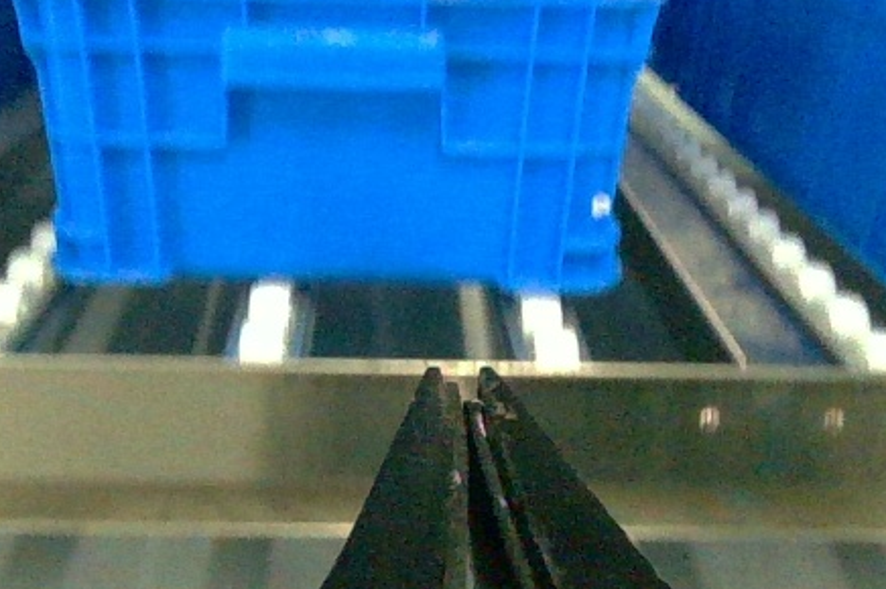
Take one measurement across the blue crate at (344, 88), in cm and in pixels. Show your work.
Real size ≈ 29.0 cm
Opposite edges: (39, 82), (628, 95)
Apparent size = √((628 − 39)² + (95 − 82)²) = 589 px
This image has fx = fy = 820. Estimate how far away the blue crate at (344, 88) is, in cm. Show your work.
Depth = focal length × real size / apparent size = 820 × 29.0 / 589 = 40.4 cm
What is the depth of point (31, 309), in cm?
45.1
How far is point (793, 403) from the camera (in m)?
0.361
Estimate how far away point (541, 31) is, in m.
0.385
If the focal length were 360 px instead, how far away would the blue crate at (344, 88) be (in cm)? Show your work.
Depth = focal length × real size / apparent size = 360 × 29.0 / 589 = 17.7 cm
